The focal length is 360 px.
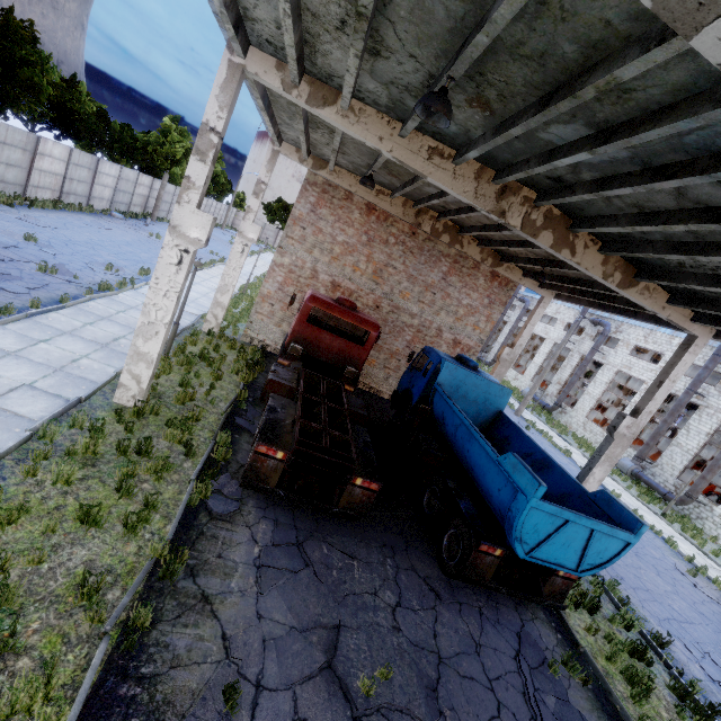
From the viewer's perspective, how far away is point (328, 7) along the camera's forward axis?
475 cm

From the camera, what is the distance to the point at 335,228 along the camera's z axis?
1512 centimetres

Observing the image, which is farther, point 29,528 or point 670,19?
point 29,528

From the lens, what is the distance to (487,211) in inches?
319

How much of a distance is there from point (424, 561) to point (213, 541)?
4.76m

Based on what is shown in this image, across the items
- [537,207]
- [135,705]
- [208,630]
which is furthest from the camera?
[537,207]

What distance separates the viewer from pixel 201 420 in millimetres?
9375

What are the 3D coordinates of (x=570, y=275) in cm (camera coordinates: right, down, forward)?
(747, -302, 1281)

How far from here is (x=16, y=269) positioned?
12.4m

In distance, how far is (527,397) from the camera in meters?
28.5

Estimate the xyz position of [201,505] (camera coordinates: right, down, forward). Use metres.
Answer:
(-3.07, 2.78, 6.93)

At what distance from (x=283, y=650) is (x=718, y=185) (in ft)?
29.6

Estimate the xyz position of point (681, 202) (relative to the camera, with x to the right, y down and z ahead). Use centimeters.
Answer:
(514, -254, 579)

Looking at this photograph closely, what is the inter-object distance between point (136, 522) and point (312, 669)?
3513 mm

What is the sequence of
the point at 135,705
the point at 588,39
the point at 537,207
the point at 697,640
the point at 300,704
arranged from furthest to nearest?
the point at 697,640, the point at 537,207, the point at 300,704, the point at 135,705, the point at 588,39

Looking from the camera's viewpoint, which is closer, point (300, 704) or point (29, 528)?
point (300, 704)

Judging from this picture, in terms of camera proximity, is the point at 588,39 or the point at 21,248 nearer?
the point at 588,39

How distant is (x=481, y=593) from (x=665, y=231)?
845 centimetres

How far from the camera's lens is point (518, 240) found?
12242 millimetres

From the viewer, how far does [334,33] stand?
208 inches

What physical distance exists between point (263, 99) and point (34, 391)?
842 cm

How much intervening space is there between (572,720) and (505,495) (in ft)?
12.3

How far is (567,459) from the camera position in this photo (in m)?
23.5
